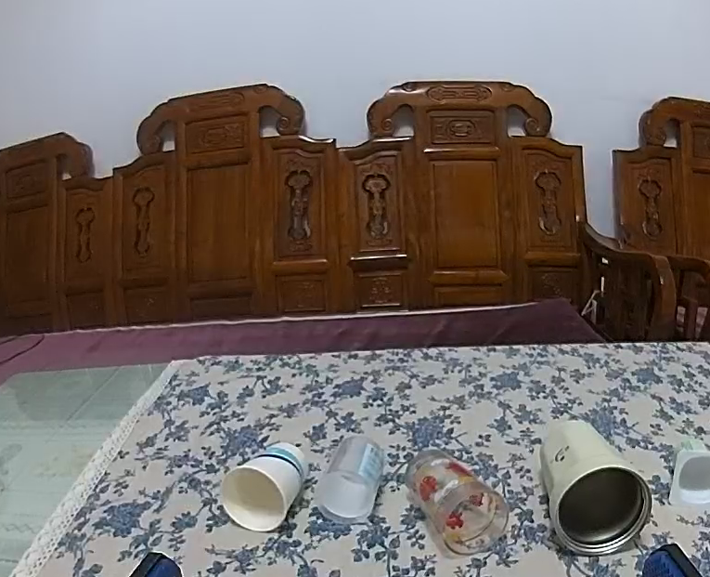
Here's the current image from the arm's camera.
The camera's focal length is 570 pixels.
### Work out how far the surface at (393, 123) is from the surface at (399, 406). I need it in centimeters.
106.0 centimeters.

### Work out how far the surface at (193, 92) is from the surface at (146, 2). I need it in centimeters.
37.5 centimeters.

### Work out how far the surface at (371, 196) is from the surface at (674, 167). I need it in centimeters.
91.0 centimeters.

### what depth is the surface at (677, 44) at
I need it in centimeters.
147.1 centimeters.

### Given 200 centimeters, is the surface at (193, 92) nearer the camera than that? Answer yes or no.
Yes.

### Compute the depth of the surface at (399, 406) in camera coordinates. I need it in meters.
0.753 meters.

